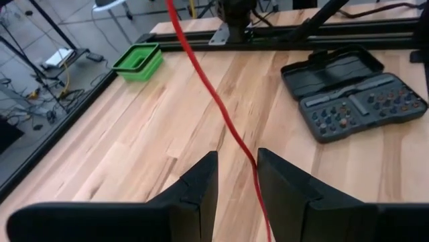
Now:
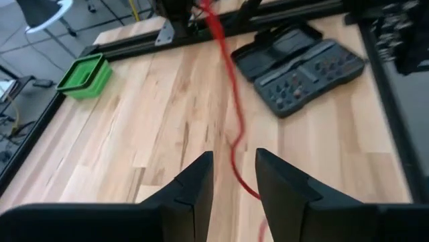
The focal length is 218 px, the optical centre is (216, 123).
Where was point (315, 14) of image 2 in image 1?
[377, 44]
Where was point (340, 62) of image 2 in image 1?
[398, 100]
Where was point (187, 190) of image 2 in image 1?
on the gripper
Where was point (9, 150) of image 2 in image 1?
[55, 111]
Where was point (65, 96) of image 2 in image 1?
[117, 75]
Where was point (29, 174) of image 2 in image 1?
[74, 138]
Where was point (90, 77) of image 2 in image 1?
[143, 63]
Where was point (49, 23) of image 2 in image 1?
[114, 5]
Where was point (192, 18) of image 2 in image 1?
[249, 25]
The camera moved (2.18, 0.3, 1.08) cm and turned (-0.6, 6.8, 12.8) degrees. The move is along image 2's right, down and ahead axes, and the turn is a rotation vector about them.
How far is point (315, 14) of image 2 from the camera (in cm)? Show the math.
Match in image 1: (377, 44)
Lens distortion: small
Corrected for the turn = (377, 44) rotated by (0.6, -6.8, -12.8) degrees = (321, 18)
Parallax in x = 321 - 315 = 6 px, too small to triangulate
Depth by eye ~ 43.6 cm
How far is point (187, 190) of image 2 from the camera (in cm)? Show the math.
Match in image 1: it moves with the camera, so can't triangulate
Depth by eye ~ 6.5 cm
